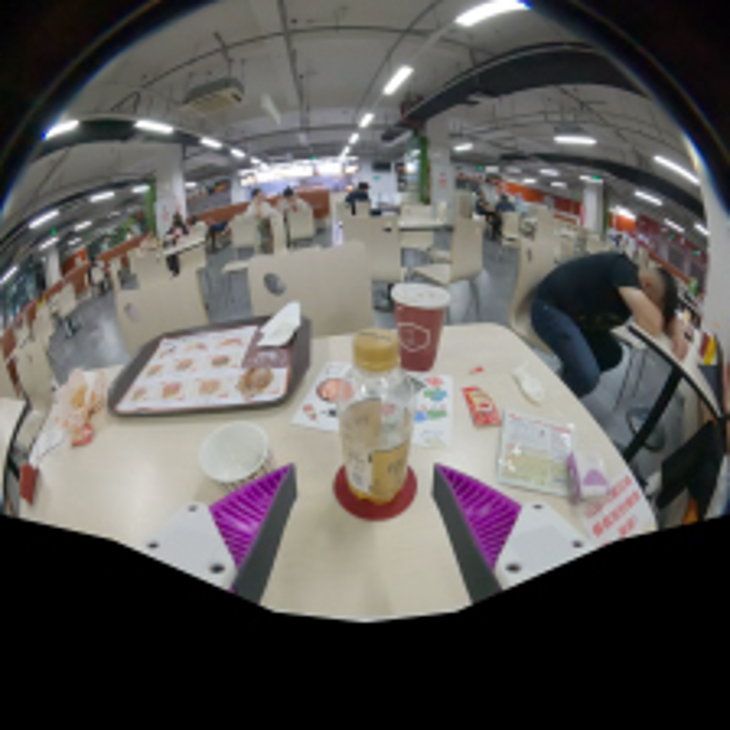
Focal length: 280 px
Operator: How far into the scene is the dark tray seen at (203, 369), counting from the camera, in metres? Answer in JSON.
Robot: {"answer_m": 0.47}
Operator: The red coaster seen at (376, 510) nearer to the lens than pixel (249, 229)? Answer in JSON.
Robot: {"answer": true}
Operator: Tell me the distance between the camera and the small white bowl seen at (236, 457). I need it in metres. Answer in JSON.
Robot: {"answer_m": 0.27}
